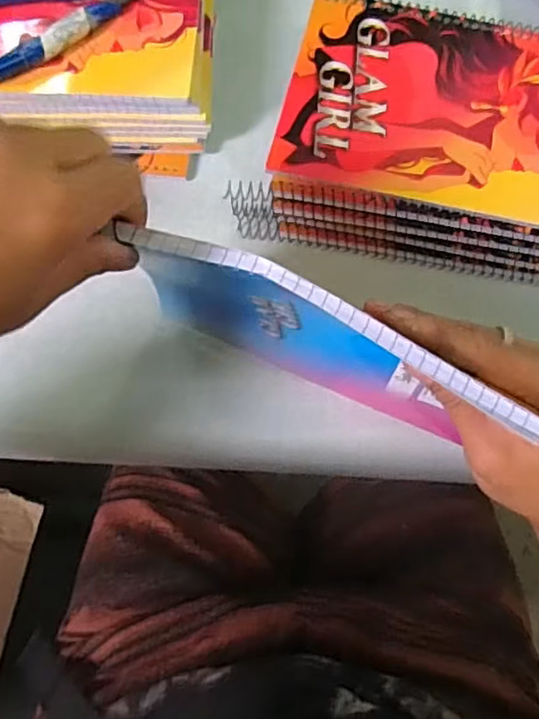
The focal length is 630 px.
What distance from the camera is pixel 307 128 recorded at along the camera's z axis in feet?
1.198

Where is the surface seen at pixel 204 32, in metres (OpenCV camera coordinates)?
(-0.044, -0.225, 0.402)

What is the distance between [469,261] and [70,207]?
0.263 metres

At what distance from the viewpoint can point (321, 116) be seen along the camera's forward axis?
1.206 feet

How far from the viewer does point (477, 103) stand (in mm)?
366

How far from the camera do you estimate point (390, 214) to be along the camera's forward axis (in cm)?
35.9

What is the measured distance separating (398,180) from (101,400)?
21.7 centimetres

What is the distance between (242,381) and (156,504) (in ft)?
0.566

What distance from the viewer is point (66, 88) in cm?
37.0

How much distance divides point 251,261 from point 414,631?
302mm

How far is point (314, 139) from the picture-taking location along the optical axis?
1.192 feet

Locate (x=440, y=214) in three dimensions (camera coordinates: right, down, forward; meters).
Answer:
(0.102, -0.088, 0.354)

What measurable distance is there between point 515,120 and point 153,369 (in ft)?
0.887

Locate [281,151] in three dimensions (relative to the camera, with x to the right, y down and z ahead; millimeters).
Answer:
(8, -127, 362)

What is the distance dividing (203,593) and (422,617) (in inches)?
5.89

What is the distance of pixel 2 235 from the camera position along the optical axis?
0.617 ft

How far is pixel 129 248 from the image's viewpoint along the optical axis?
255mm

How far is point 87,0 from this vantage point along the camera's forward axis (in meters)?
0.381
